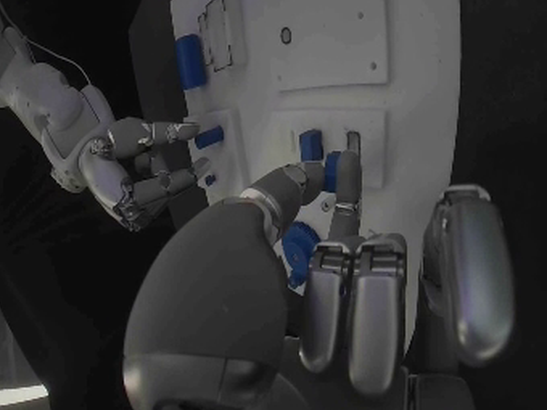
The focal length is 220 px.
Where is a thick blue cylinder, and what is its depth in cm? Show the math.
Position in the image: (192, 68)
Edge pixels: (185, 35), (195, 87)
Apparent size = sqrt((195 - 185)^2 + (87 - 35)^2) = 53 px
Physical size ≈ 6.0 cm
Distance from the camera = focal length * physical size / apparent size = 220 * 6.0 / 53 = 24.9 cm
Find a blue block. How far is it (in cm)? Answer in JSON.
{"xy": [312, 148], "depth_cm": 17.5}
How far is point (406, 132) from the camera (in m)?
0.142
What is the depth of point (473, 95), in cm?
10.4
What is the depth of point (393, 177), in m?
0.161
